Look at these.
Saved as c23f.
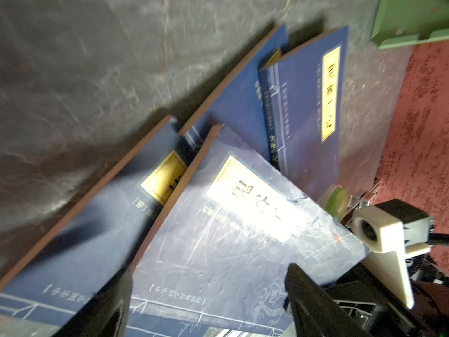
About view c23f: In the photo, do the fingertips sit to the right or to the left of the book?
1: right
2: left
1
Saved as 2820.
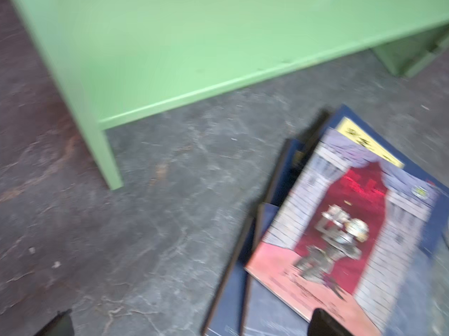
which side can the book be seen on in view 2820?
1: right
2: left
1
